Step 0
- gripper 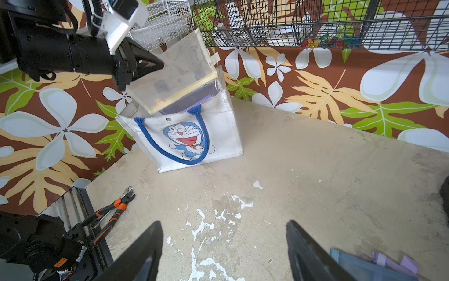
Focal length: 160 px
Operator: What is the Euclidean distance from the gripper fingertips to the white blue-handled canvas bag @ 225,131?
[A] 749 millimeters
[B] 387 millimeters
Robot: B
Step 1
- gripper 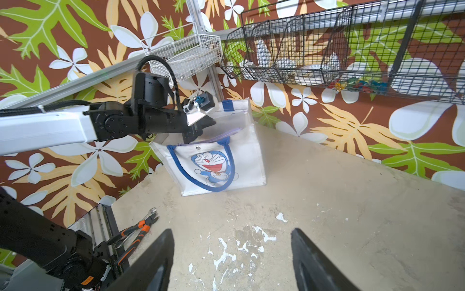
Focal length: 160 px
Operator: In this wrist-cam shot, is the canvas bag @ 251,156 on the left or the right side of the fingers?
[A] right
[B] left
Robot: A
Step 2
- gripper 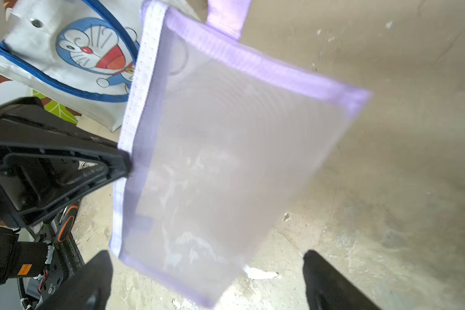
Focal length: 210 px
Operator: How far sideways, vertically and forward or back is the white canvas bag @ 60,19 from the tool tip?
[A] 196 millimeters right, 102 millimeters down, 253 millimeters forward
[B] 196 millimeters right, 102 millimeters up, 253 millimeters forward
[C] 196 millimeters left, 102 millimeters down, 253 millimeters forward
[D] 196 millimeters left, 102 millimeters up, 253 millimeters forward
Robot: D
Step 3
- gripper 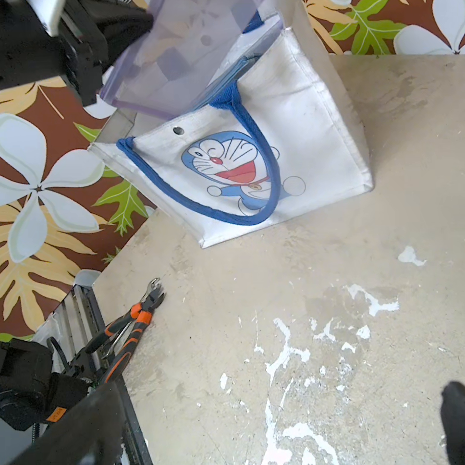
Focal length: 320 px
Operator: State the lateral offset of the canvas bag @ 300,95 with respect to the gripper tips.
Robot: 19 millimeters right
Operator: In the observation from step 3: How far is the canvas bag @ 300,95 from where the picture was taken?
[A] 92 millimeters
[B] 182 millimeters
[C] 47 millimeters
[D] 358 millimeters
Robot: D
